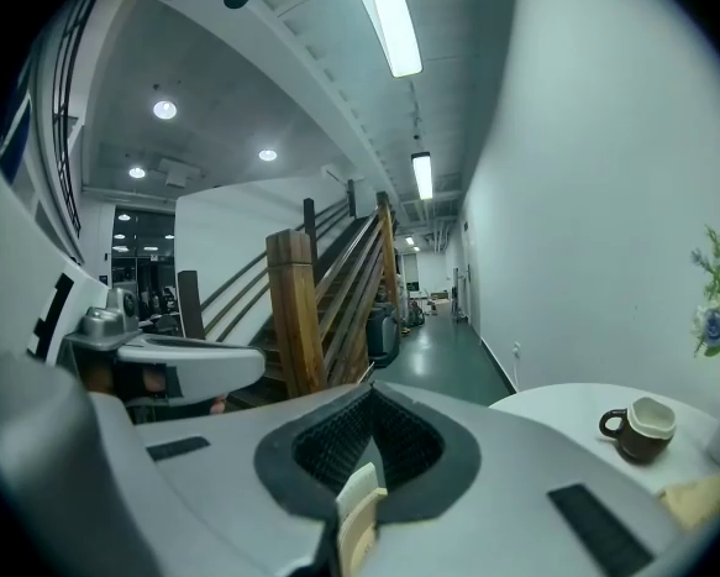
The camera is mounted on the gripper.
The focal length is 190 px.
How far into the scene is the surface at (x=388, y=172), counting from the camera? Report lengths in m. 2.41 m
which is nearer, the surface at (x=325, y=227) or the surface at (x=360, y=350) the surface at (x=360, y=350)
Is the surface at (x=395, y=185) nearer the camera than the surface at (x=430, y=361), or is it the reverse? the surface at (x=430, y=361)
What distance is there between the surface at (x=395, y=185) and the surface at (x=226, y=271)? Report lengths in m. 2.69 m
Which lies at a shorter distance from the camera: the surface at (x=226, y=271) or the surface at (x=460, y=295)? the surface at (x=226, y=271)
Estimate, in the real 3D scene, the distance from the surface at (x=460, y=295) to the surface at (x=388, y=172). Report lengths in m. 2.60 m
